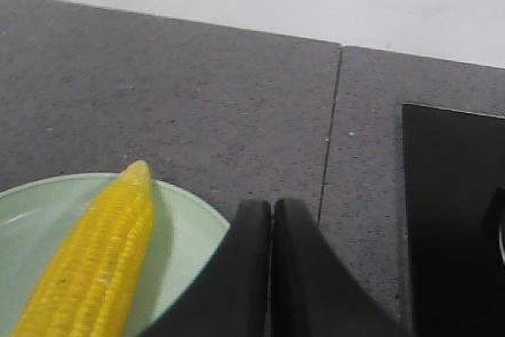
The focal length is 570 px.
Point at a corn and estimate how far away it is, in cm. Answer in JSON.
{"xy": [68, 330], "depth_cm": 25.5}
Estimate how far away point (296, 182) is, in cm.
42.1
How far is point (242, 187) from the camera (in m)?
0.412
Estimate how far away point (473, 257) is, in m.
0.371
